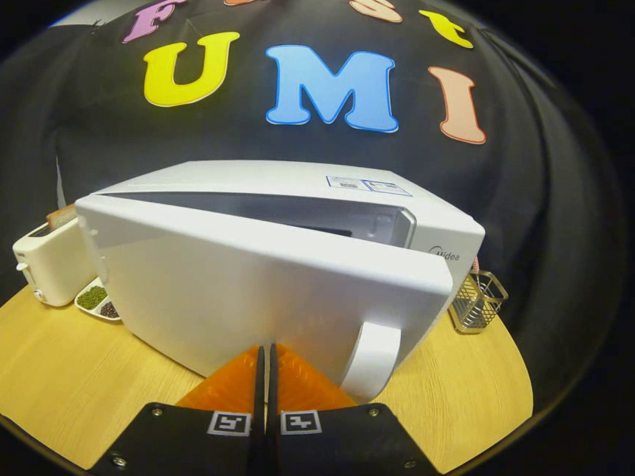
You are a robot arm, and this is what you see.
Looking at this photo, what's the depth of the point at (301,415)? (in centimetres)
6.3
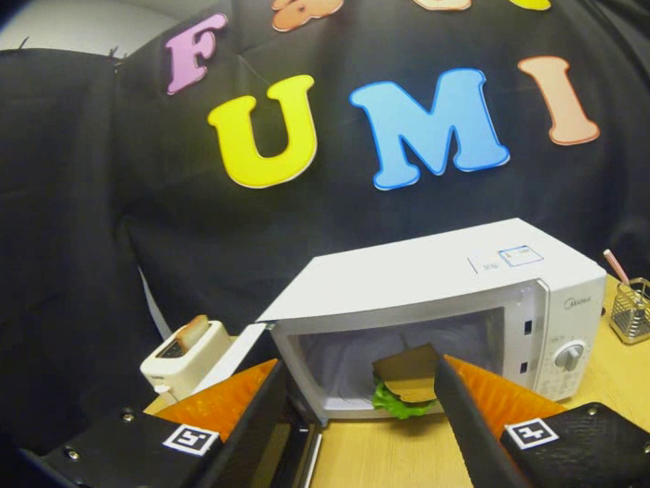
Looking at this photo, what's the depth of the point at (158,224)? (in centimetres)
89.4
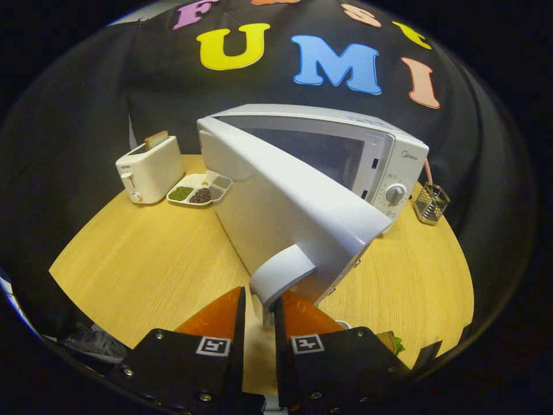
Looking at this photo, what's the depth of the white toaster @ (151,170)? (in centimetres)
40.7
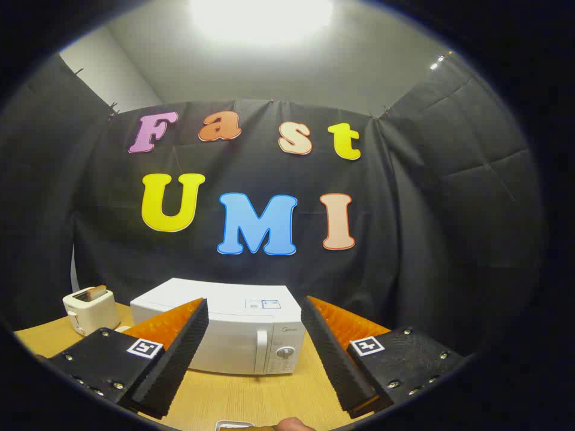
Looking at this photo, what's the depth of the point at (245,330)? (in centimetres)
31.3
